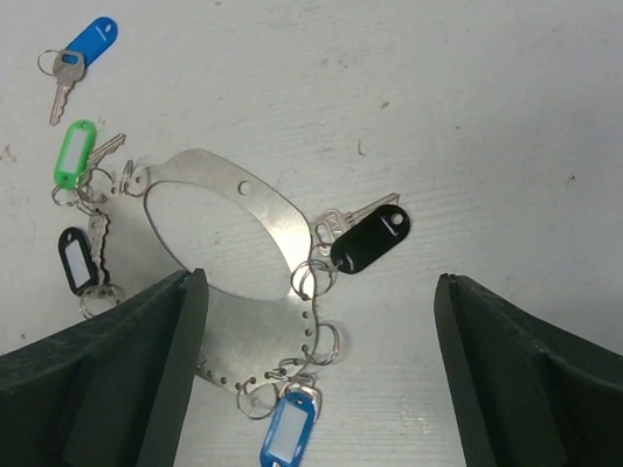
direction to move the green tag located at x=80, y=137 to reach the black tag located at x=379, y=231, left or right: right
Direction to move the gripper sideways, away from the blue tag located at x=97, y=37: right.
The way the black tag located at x=379, y=231 must go, vertically in the frame, to land at the green tag located at x=80, y=137 is up.
The vertical direction in the picture that takes the black tag located at x=379, y=231 to the blue tag located at x=97, y=37 is up.
